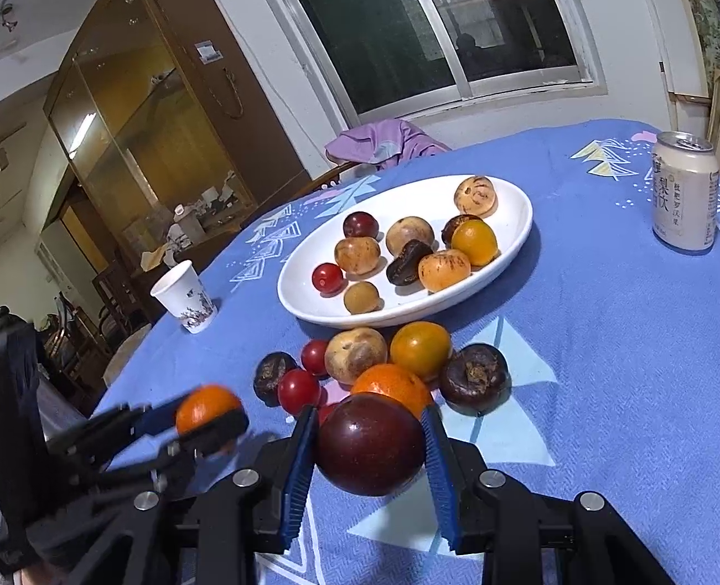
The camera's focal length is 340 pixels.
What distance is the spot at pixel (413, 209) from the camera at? 41.0 cm.
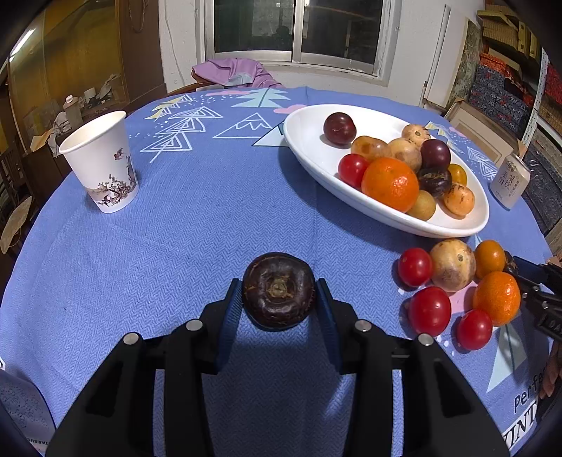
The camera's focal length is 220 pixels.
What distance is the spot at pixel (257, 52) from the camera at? 100.4 cm.
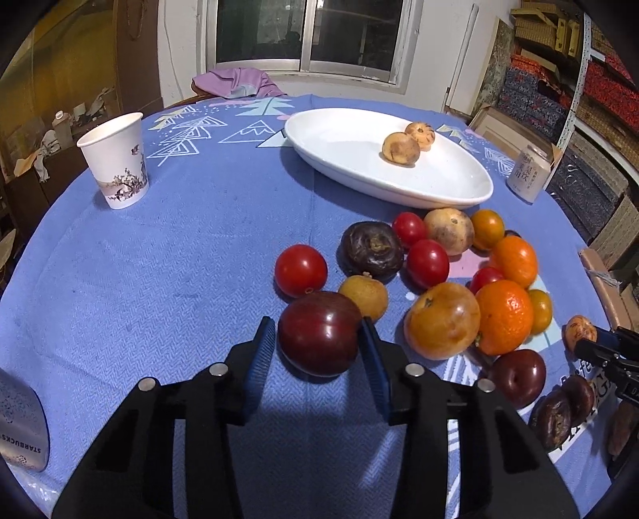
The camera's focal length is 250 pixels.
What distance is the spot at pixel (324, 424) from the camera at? 10.0 cm.
